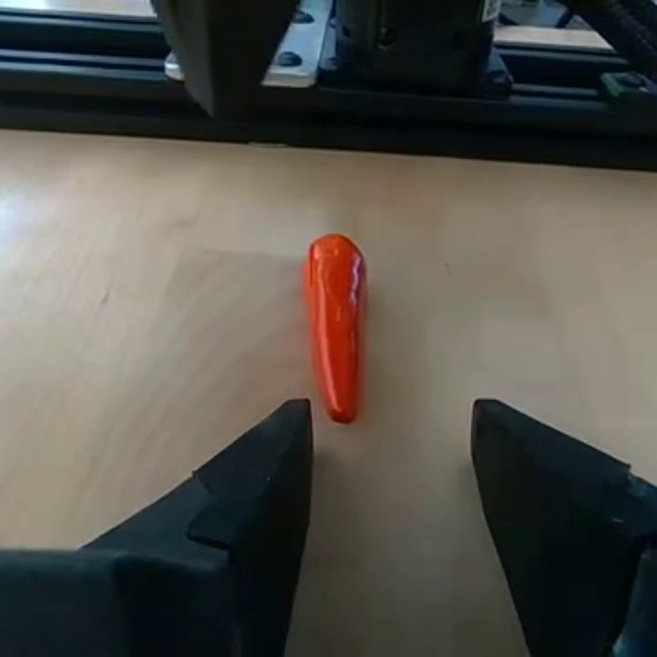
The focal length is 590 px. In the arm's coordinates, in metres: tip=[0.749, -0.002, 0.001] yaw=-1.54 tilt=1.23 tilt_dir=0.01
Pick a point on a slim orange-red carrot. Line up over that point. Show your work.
Slim orange-red carrot: pixel (336, 347)
Where the gripper would land: (395, 437)
Offset right in the picture ≈ -0.012 m
Offset up in the picture ≈ 0.004 m
Picture right, in the arm's axes = (cos(yaw), sin(yaw)) = (cos(-1.54), sin(-1.54)) = (0.031, -1.000)
Picture up, in the arm's axes = (-sin(yaw), cos(yaw)) = (1.000, 0.031)
Move = offset right · picture right + offset up · picture up = -0.012 · (0.031, -1.000) + 0.004 · (1.000, 0.031) = (0.004, 0.012) m
Goal = tip + move = (0.749, -0.002) + (0.004, 0.012) = (0.753, 0.010) m
Distance to move = √(0.004² + 0.012²) = 0.013 m
Lined up already (within 0.02 m)? 0.013 < 0.02, so yes
